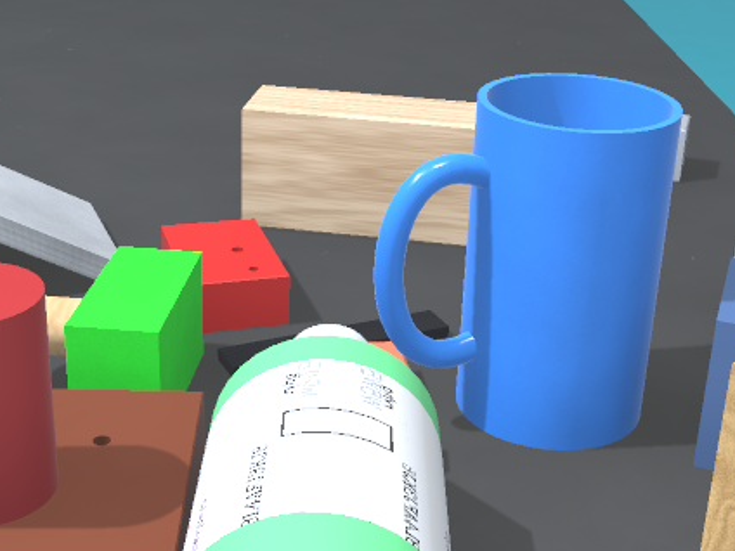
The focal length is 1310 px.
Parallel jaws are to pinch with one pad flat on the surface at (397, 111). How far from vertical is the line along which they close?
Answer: 1 degree.
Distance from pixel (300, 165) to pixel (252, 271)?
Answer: 9.6 centimeters.
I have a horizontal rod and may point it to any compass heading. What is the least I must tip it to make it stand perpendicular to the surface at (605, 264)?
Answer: 0 degrees.
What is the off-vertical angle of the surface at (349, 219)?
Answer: 0 degrees.
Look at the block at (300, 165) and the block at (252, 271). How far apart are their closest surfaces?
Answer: 4.0 centimeters.
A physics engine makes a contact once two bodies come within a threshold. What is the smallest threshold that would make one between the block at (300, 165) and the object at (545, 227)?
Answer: 10.8 centimeters.
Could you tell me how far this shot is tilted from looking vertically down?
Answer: 66 degrees.
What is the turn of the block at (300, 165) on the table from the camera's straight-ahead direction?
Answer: 82 degrees.
